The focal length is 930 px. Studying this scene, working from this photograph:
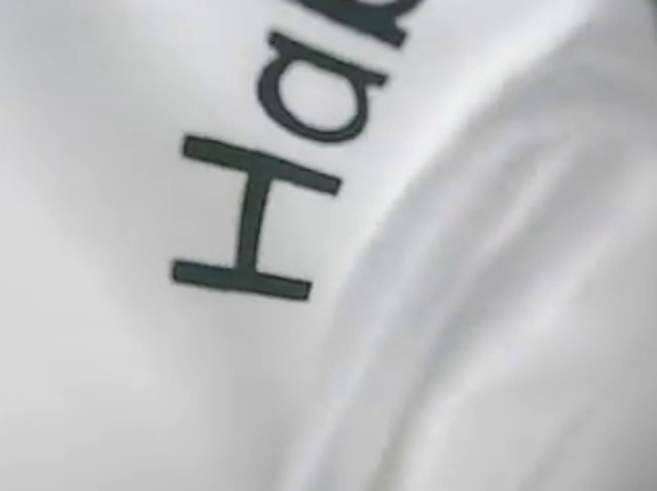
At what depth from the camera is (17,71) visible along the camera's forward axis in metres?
0.131

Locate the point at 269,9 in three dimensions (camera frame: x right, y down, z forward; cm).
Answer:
(-0.7, -3.1, 13.1)

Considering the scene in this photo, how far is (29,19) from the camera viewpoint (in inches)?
5.11

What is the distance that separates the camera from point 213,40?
0.430 ft

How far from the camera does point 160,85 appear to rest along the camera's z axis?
0.132 meters

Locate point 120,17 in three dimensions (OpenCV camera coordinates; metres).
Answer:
(-0.026, -0.029, 0.131)

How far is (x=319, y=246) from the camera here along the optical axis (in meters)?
0.133

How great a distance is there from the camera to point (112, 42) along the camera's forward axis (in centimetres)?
13.1

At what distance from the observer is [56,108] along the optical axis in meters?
0.132

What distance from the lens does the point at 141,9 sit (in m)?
0.130

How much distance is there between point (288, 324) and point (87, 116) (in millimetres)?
38

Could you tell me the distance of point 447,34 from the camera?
5.13 inches

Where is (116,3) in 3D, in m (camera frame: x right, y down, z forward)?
(-0.027, -0.031, 0.130)
